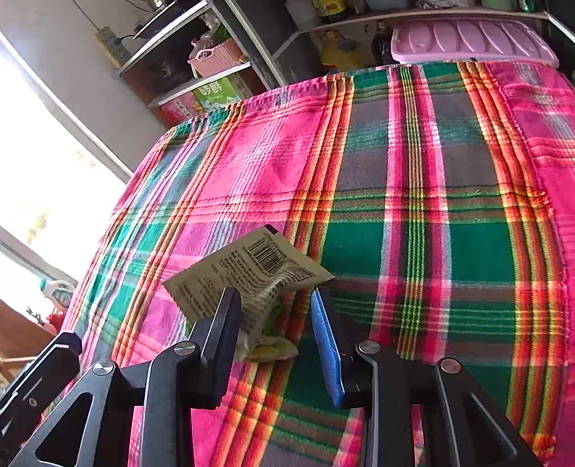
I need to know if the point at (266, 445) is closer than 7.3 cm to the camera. No
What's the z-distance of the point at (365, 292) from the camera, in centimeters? 14.0 cm
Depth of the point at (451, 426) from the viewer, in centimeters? 4.6 cm
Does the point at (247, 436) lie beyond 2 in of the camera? Yes
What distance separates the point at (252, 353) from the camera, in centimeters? 12.6 cm
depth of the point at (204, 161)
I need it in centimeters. 29.9 cm
